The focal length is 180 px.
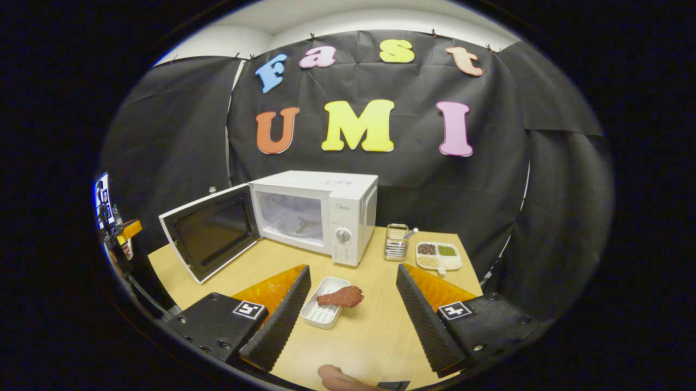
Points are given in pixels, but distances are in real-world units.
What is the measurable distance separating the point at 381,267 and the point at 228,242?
20.02 inches

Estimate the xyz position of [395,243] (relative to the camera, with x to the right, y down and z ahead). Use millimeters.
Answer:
(148, 161, 534)

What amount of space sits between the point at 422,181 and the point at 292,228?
1.998 ft

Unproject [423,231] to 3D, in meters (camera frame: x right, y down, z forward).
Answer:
(0.372, 0.181, 0.807)

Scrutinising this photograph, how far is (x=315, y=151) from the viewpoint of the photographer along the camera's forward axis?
852 mm

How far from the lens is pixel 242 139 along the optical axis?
2.878 ft

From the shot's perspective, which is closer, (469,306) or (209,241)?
(469,306)

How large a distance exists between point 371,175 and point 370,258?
439mm

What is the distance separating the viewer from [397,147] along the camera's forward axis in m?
0.74

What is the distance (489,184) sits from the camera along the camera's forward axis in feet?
2.12

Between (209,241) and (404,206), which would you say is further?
(404,206)

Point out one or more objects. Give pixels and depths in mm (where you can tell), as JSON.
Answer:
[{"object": "microwave", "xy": [315, 214]}, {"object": "drumstick", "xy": [341, 297], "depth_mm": 279}]

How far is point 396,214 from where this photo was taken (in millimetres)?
824

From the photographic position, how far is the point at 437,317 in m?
0.06

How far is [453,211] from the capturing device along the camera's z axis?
738mm

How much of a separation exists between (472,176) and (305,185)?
0.74 meters

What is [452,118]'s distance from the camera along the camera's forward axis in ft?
2.02
